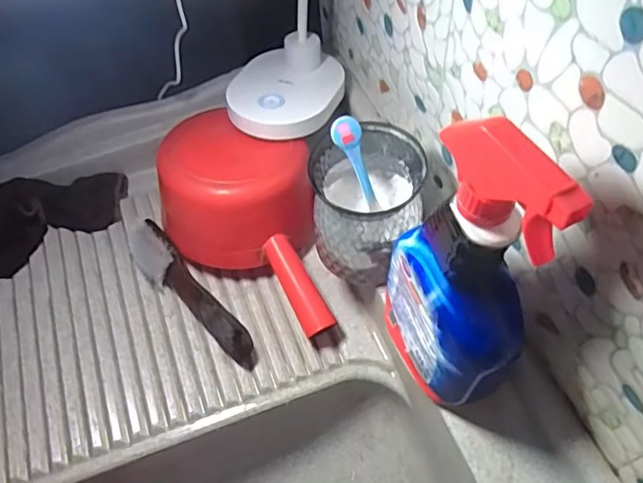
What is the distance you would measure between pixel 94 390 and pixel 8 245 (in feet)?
0.681

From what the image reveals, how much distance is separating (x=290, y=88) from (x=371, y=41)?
0.105m

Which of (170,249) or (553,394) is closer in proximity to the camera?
(553,394)

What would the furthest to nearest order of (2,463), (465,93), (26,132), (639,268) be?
(26,132), (2,463), (465,93), (639,268)

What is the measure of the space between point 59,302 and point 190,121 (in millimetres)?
247

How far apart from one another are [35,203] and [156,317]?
20.6 centimetres

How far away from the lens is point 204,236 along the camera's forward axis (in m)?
0.573

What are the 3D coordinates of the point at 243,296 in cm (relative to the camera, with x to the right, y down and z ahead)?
(-8.7, 6.1, 61.1)

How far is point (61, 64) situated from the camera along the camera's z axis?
0.577 metres

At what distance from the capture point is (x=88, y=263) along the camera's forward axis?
63.1cm

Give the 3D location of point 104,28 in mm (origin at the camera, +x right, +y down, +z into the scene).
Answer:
(-208, -204, 526)

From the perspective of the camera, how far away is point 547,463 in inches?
17.46

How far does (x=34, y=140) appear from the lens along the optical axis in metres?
0.668

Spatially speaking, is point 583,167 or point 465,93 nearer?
point 583,167

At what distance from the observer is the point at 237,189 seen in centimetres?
55.3

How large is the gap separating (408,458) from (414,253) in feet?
0.976

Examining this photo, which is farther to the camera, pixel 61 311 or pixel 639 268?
pixel 61 311

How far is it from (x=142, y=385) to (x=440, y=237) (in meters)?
0.348

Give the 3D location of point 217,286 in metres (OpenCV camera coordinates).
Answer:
(-0.118, 0.051, 0.620)

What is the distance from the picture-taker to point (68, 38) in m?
0.537

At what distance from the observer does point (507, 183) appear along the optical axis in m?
0.285

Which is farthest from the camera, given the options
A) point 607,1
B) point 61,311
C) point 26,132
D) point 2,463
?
point 26,132

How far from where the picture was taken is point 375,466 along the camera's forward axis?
1.960 ft
